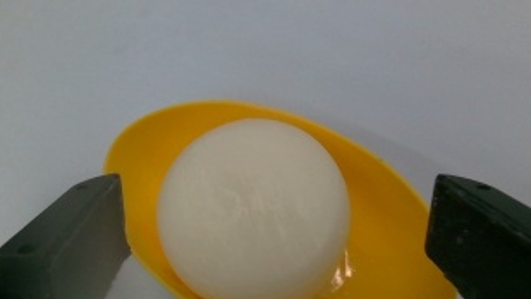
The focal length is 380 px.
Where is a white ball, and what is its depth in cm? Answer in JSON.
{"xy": [253, 207], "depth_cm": 11.8}
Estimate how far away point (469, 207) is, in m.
0.079
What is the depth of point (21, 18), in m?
0.282
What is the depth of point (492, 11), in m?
0.208
